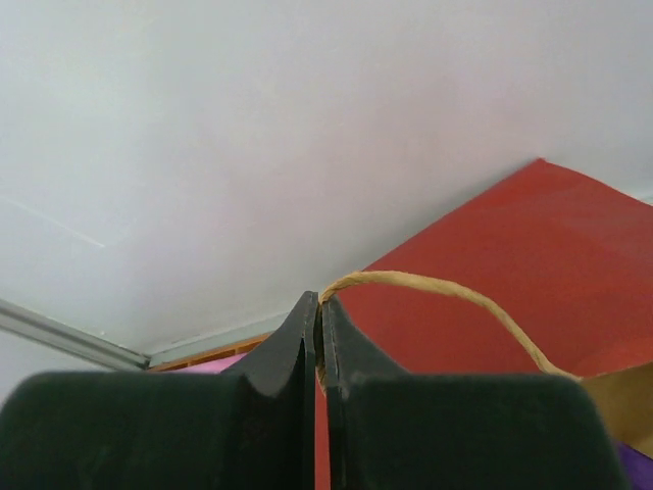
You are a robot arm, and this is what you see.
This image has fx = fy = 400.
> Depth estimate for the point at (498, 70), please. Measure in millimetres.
That's 296 mm.
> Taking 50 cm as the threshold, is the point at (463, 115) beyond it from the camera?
no
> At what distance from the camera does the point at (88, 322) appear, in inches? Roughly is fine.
23 in from the camera.
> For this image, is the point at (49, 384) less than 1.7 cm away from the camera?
no
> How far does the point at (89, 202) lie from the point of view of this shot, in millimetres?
389 mm.
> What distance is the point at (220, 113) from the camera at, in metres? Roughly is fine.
The depth is 0.32 m.
